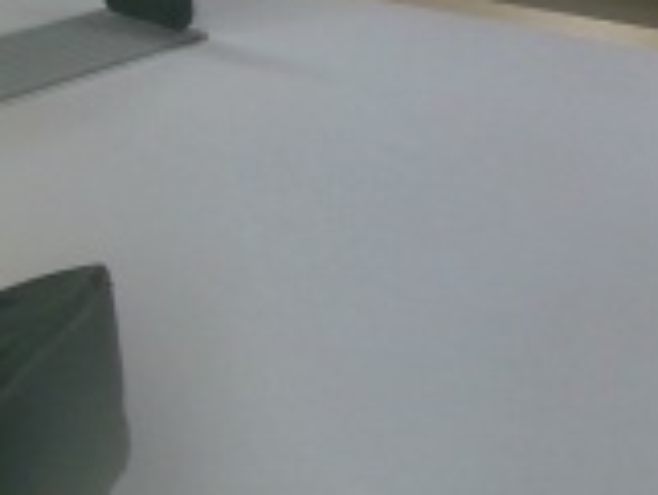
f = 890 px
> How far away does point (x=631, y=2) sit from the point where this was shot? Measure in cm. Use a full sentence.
In camera coordinates, point (x=631, y=2) has a depth of 156.3 centimeters.
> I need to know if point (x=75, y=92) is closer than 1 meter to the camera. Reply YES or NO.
YES.
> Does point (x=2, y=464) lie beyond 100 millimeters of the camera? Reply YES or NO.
NO.
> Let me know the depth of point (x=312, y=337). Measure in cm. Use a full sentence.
The camera is separated from point (x=312, y=337) by 26.2 centimeters.
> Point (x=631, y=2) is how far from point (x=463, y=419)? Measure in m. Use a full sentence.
Measured in 3D, the distance from point (x=463, y=419) to point (x=631, y=2) is 1.519 meters.
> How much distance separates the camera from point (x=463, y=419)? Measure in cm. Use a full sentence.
Point (x=463, y=419) has a depth from the camera of 22.6 centimeters.
